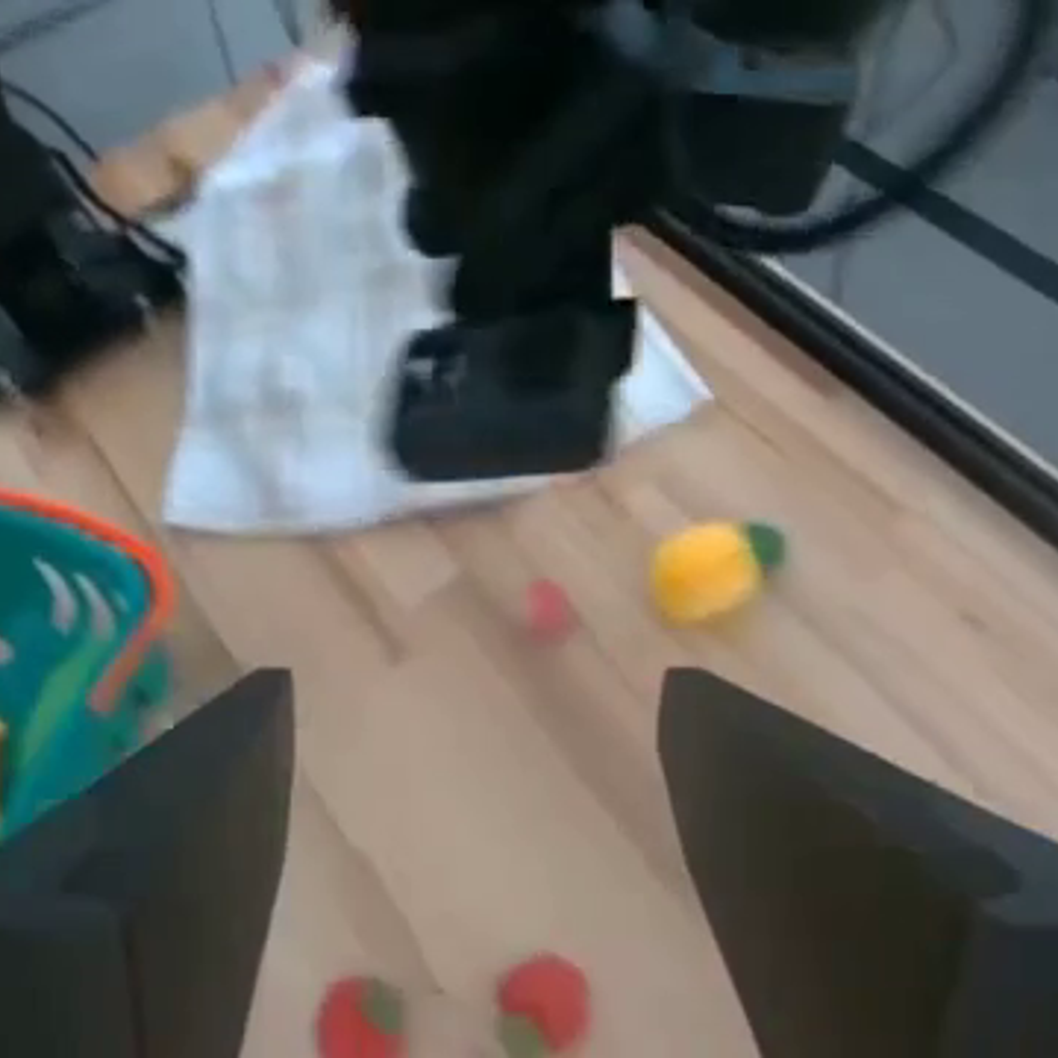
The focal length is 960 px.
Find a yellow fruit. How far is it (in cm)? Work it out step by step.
Location: (712, 568)
Opposite edges: (653, 573), (771, 573)
Span in the image = 771 − 653 = 118 px
Actual span ≈ 6.4 cm
Depth = focal length × actual span ÷ span in the image = 960 × 6.4 ÷ 118 = 52.1 cm
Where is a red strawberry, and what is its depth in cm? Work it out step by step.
Location: (360, 1012)
Opposite edges: (318, 1016), (401, 1016)
Span in the image = 401 − 318 = 83 px
Actual span ≈ 3.8 cm
Depth = focal length × actual span ÷ span in the image = 960 × 3.8 ÷ 83 = 44.0 cm
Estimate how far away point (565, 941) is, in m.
0.440
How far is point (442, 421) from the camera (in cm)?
23.2
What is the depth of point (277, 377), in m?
0.602
